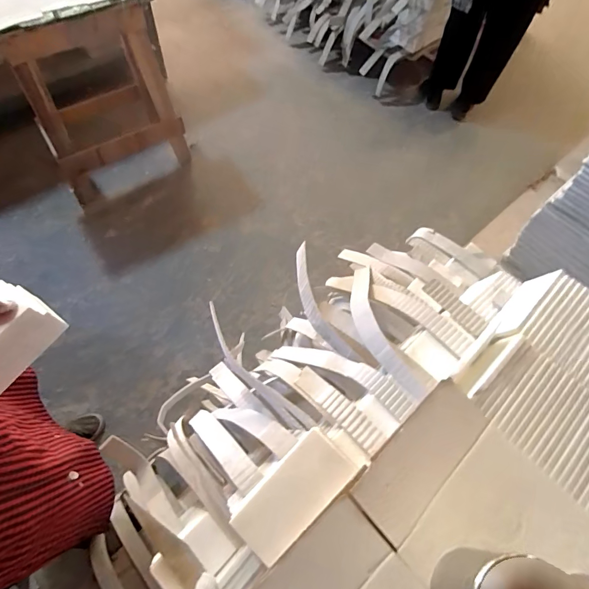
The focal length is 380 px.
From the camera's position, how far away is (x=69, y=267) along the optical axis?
140.0cm

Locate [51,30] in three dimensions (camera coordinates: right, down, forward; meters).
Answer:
(-0.682, -0.739, 1.072)

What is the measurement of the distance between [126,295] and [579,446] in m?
1.310

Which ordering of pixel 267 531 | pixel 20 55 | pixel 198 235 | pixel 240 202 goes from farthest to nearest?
pixel 240 202 > pixel 198 235 > pixel 20 55 > pixel 267 531

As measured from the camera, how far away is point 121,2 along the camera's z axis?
3.718ft

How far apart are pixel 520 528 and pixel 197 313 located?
1.096 meters

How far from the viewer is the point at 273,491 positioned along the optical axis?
1.500ft

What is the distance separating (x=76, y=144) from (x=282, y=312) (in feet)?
3.398

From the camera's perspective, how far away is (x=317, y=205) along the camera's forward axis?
1.758 metres

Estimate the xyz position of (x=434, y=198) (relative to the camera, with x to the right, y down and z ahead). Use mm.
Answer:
(627, -428, 1761)

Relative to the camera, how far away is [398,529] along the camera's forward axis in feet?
1.424

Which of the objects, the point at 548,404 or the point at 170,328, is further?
the point at 170,328

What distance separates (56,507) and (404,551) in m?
0.490

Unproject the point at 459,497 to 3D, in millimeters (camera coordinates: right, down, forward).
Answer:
(201, 248, 469)

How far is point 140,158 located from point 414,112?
1340 millimetres

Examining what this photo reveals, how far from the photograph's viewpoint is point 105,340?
1.268 meters

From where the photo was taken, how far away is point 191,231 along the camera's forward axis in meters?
1.520

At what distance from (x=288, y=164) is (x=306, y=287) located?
1361 millimetres

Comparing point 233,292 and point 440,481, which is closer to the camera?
point 440,481

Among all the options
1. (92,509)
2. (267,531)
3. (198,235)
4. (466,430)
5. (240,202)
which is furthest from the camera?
(240,202)

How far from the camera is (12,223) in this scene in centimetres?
146.9

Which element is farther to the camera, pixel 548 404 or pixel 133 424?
pixel 133 424

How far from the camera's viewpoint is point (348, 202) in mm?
1804
